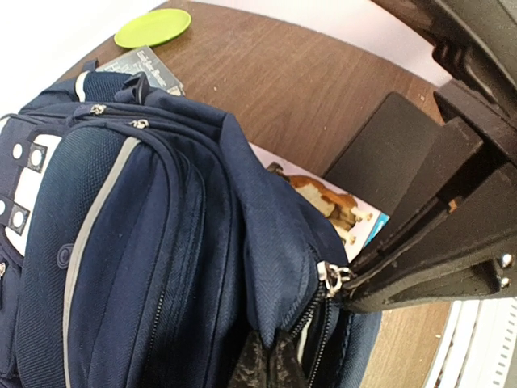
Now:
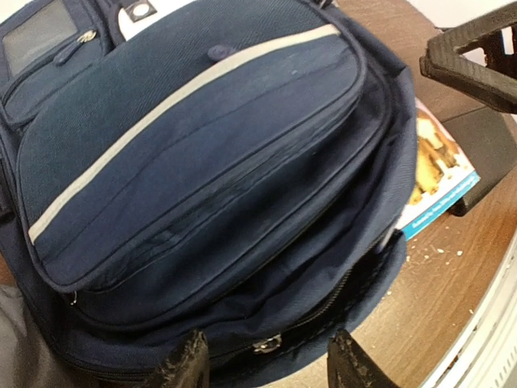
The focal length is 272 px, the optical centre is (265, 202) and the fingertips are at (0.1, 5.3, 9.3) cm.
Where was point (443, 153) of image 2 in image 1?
[337, 217]
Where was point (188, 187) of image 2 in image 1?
out of view
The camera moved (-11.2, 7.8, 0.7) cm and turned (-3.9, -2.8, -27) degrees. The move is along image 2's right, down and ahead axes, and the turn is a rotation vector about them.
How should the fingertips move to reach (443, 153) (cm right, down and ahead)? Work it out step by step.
Same point in image 1: (337, 217)
Lens distortion: too large to triangulate
Depth ≈ 23.3 cm
Right of the camera ≈ 18.0 cm
Down from the camera ≈ -4.9 cm
Offset = (right, down, depth) - fingertips = (18.0, -4.9, 23.3) - (0.1, 5.3, 9.3) = (17.9, -10.2, 14.0) cm
Between the fingers? no
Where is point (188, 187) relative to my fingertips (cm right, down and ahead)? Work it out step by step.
Same point in image 1: out of view, so can't triangulate
Depth ≈ 11.5 cm
Right of the camera = (x - centre x) × depth / focal length = (188 - 265) × 11.5 / 272 = -3.3 cm
Down from the camera = (y - centre y) × depth / focal length = (187 - 202) × 11.5 / 272 = -0.6 cm
Offset = (right, down, depth) - fingertips = (-3.3, -0.6, 11.5) - (0.1, 5.3, 9.3) = (-3.4, -5.9, 2.2) cm
Between the fingers? no
